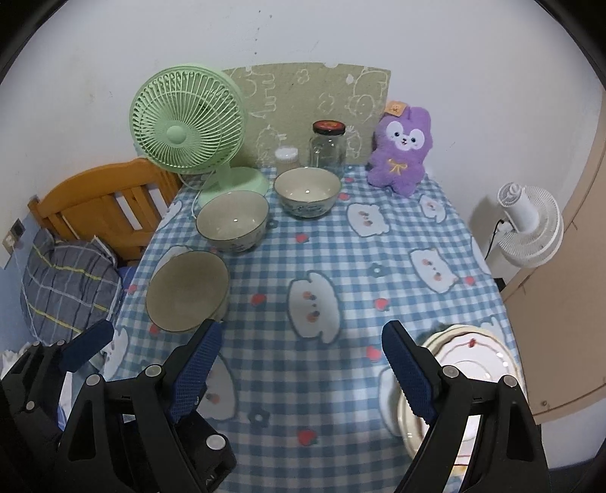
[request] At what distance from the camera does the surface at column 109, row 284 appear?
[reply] Roughly 64.9 centimetres.
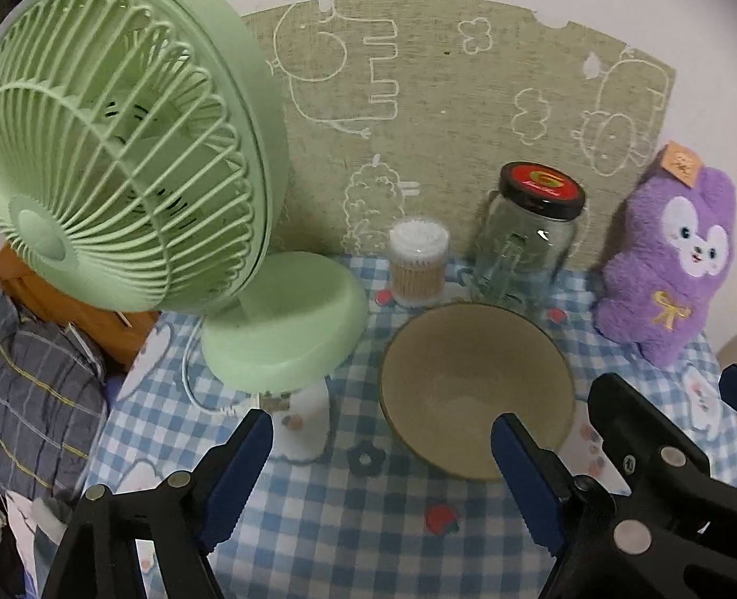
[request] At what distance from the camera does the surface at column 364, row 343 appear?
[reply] Roughly 28.9 centimetres.
